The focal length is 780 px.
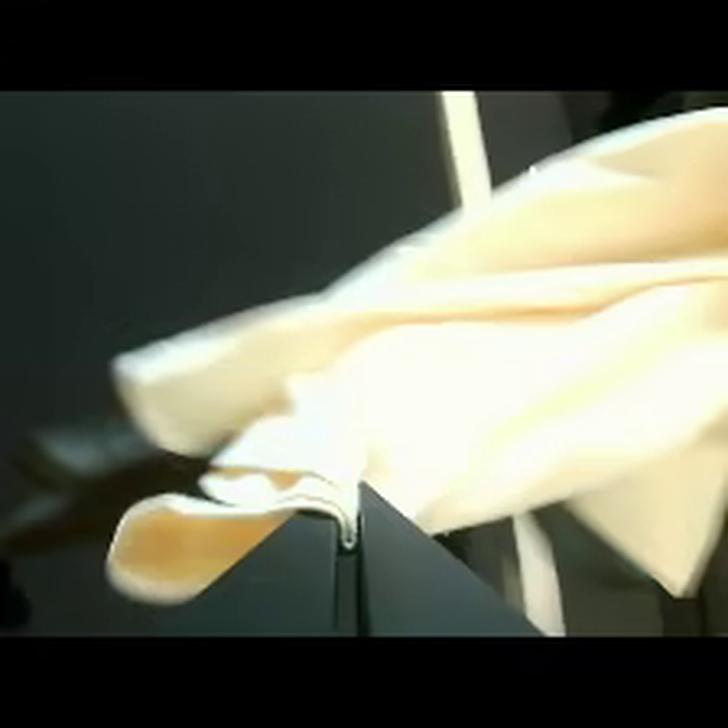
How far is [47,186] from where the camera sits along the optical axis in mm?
429

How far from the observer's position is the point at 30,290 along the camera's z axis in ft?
1.341

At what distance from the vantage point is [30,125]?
1.425ft

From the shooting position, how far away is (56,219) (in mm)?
425

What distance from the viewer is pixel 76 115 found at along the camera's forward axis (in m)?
0.446

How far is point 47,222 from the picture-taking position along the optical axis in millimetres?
423

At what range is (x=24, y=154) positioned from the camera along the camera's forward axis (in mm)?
429
